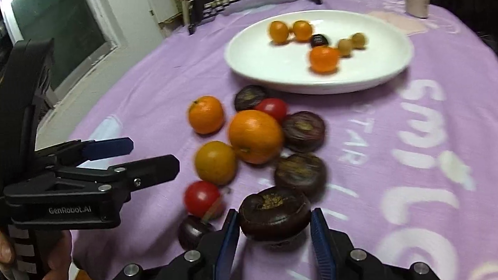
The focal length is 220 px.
When you look at this photo, can you tell me which of the two, the white plate @ 258,65 or the dark purple-brown round fruit @ 274,214, is positioned farther away from the camera that took it?
Answer: The white plate.
need width of the dark purple-brown round fruit @ 274,214
Answer: 3.9 centimetres.
The dark purple-brown round fruit @ 274,214 from the white plate @ 258,65, distance?
Answer: 23.0 centimetres.
